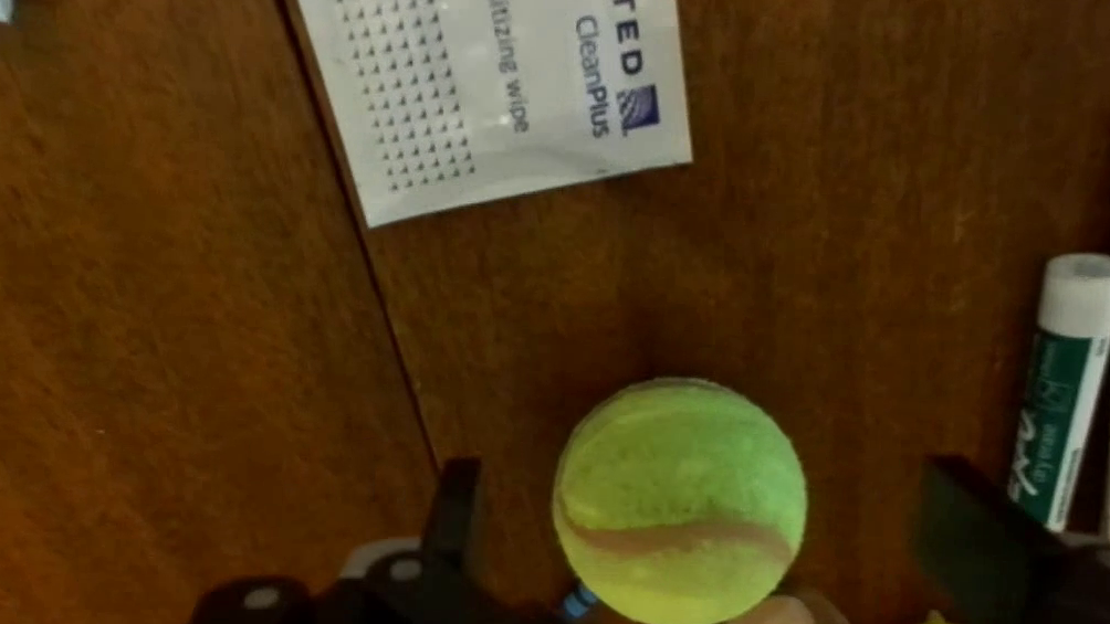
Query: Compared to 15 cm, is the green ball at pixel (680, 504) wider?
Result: No
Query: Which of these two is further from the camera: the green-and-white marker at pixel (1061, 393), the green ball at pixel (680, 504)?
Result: The green-and-white marker
